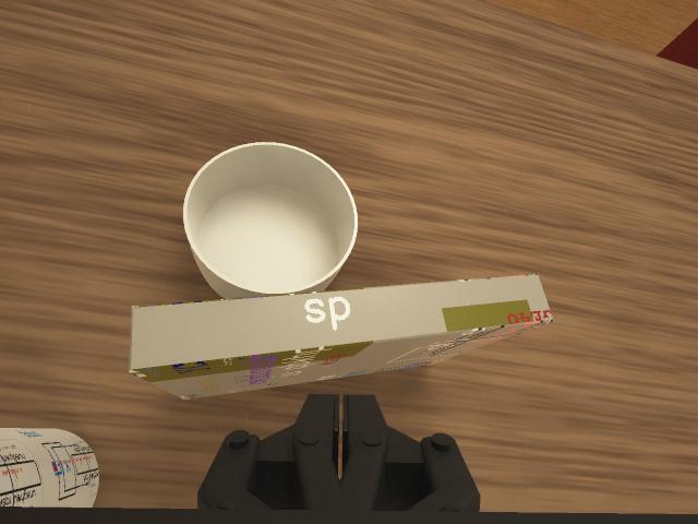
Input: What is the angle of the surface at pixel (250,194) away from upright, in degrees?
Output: 90°
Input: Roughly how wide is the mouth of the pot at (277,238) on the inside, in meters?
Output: 0.111 meters
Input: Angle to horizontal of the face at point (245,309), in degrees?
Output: 0°
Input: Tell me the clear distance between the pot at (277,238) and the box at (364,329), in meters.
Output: 0.028 meters
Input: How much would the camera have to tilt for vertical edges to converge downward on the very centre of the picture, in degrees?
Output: 26°
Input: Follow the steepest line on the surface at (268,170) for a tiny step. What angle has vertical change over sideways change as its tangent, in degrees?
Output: 88°
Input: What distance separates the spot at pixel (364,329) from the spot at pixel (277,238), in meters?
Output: 0.173 meters
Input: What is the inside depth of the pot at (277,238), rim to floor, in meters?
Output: 0.049 meters
